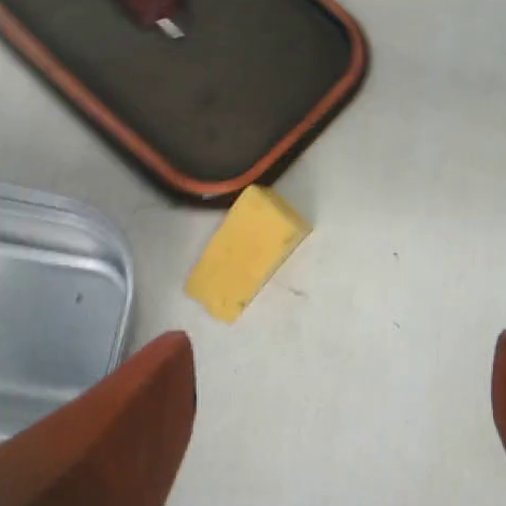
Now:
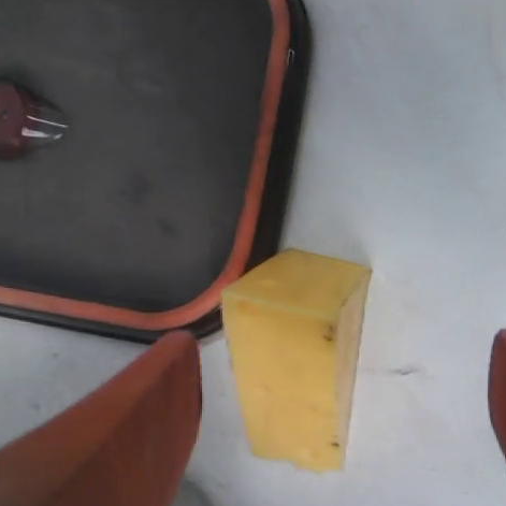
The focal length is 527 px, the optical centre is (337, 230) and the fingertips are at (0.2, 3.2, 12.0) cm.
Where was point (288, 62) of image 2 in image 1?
[342, 96]
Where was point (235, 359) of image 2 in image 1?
[225, 227]
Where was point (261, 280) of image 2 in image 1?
[266, 195]
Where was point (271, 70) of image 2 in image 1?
[330, 93]
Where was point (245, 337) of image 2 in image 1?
[240, 218]
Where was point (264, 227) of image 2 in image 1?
[272, 170]
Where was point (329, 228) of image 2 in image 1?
[304, 194]
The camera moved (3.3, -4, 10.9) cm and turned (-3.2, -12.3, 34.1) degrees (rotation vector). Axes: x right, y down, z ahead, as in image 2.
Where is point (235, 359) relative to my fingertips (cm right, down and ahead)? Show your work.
Match in image 1: (225, 227)
Lens distortion: small
Corrected for the turn = (225, 227) rotated by (3.2, 12.3, -34.1) degrees = (342, 229)
Shift in y = 229 - 359 = -130 px
Pixels from centre = 229 - 230 = -1 px
Depth = (focal length · move down - pixels from centre · move ahead) / shift = (527 · (-4) - (-1) · 10.9) / (-130) = (-2108 - (-10.9)) / (-130) = -2097.1 / (-130) = 16.1 cm
Right of the camera = (x - centre x) · depth / focal length = (235 - 337) · 16.1 / 527 = -3.1 cm
Down from the camera = (y - centre y) · depth / focal length = (359 - 230) · 16.1 / 527 = 3.9 cm
From the fingertips = (right, down, depth) - fingertips = (-3.1, 3.9, 16.1) - (0.2, 3.2, 12.0) = (-3.3, 0.7, 4.1) cm
If I closed now, would that point be between the fingertips? no
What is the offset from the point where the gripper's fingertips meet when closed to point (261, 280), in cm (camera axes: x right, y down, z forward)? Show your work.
Match in image 1: (266, 195)
Lens distortion: small
Corrected for the turn = (266, 195) rotated by (3.2, 12.3, -34.1) degrees = (357, 180)
Shift in y = 180 - 280 = -100 px
Pixels from centre = 180 - 230 = -50 px
Depth = (focal length · move down - pixels from centre · move ahead) / shift = (527 · (-4) - (-50) · 10.9) / (-100) = (-2108 - (-545)) / (-100) = -1563 / (-100) = 15.6 cm
Right of the camera = (x - centre x) · depth / focal length = (261 - 337) · 15.6 / 527 = -2.2 cm
Down from the camera = (y - centre y) · depth / focal length = (280 - 230) · 15.6 / 527 = 1.5 cm
From the fingertips = (right, down, depth) - fingertips = (-2.2, 1.5, 15.6) - (0.2, 3.2, 12.0) = (-2.4, -1.7, 3.6) cm
If I closed now, would that point be between the fingertips? no
